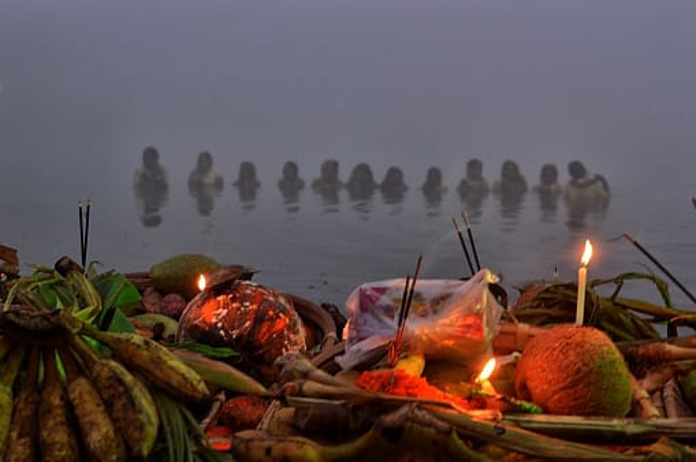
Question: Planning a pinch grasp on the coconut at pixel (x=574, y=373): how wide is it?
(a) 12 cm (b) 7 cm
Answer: a

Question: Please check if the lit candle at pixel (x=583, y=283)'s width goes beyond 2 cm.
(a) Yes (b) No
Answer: b

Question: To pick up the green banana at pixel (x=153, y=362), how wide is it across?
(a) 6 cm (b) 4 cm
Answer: b

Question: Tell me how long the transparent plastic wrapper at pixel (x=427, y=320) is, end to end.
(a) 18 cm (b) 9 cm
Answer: a

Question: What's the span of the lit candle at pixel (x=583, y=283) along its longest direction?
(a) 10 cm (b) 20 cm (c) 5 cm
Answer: a

